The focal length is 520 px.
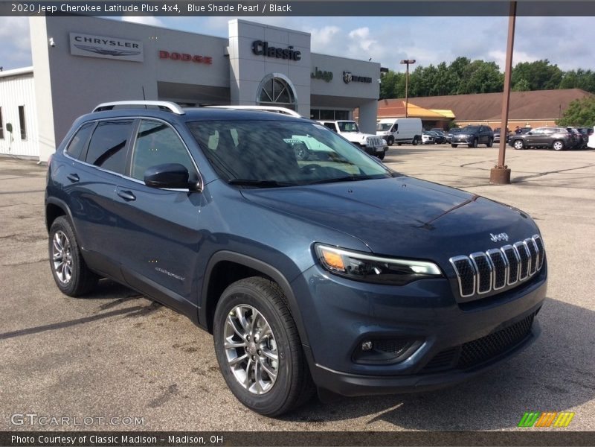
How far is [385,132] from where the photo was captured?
44.0 metres

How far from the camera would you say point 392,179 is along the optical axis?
4098 millimetres

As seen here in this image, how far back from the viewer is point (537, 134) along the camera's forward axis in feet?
124

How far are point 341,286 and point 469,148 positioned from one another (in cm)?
4050

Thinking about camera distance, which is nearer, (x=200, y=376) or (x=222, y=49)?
(x=200, y=376)

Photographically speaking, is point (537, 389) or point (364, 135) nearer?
point (537, 389)

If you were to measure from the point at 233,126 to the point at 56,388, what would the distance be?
221 centimetres

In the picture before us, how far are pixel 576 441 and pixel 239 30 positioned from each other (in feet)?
84.1

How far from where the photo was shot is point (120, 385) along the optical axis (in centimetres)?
346

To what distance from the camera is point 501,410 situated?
10.4 feet

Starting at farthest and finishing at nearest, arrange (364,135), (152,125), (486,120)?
(486,120), (364,135), (152,125)

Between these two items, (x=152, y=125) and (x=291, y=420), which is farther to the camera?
(x=152, y=125)

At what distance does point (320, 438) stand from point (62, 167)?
12.3 feet

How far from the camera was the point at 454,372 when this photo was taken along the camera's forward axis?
276 centimetres

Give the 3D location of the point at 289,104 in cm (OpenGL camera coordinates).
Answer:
(-44, 666, -2931)

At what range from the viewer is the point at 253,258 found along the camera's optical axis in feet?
9.71

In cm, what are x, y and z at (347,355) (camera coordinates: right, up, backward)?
(25, -66, -263)

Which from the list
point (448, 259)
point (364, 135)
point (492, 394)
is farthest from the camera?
point (364, 135)

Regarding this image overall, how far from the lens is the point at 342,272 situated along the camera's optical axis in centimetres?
263

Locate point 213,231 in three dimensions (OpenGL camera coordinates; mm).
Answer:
(-518, -48, -3236)

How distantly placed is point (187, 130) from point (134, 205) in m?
0.71

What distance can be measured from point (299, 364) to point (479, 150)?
3670cm

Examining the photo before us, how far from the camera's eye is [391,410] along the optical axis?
319cm
